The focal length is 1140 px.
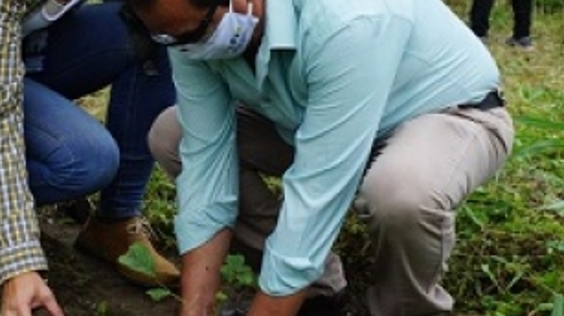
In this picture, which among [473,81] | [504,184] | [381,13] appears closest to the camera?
[381,13]

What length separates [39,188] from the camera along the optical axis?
2.65m

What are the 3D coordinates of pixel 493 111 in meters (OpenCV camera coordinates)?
(0.47, -0.11, 2.61)

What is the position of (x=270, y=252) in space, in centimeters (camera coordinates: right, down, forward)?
(-2, 18, 220)

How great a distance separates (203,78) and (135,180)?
0.72 metres

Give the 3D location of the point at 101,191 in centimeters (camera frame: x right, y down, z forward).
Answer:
(-48, 9, 304)

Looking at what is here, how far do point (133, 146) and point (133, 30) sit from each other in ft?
2.49

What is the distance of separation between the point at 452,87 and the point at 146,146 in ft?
2.99

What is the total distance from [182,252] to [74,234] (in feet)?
3.21

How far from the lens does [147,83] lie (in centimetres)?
301

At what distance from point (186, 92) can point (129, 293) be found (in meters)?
0.79

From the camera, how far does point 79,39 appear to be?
2.89 meters

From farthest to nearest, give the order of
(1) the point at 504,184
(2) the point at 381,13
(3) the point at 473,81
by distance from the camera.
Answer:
1. (1) the point at 504,184
2. (3) the point at 473,81
3. (2) the point at 381,13

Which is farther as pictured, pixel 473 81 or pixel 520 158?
pixel 520 158

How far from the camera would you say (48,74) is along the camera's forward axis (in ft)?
9.58

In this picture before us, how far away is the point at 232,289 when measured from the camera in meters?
3.01

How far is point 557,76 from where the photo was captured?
562cm

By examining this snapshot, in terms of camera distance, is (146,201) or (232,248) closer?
(232,248)

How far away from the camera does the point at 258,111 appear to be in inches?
102

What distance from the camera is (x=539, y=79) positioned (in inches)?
216

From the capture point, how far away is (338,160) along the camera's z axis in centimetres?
215

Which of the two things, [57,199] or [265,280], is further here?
[57,199]

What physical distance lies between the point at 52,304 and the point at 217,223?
39 cm
